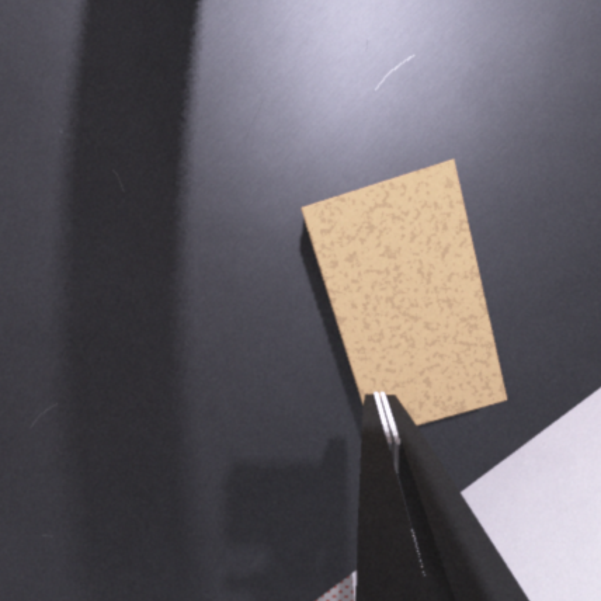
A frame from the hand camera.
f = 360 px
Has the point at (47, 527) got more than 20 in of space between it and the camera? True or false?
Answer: False
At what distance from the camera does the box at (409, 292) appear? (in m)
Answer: Around 0.211 m
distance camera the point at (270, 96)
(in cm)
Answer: Around 23.4 cm
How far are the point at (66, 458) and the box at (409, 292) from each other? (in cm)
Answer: Around 29.8 cm
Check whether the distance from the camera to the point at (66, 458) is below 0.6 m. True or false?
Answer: True
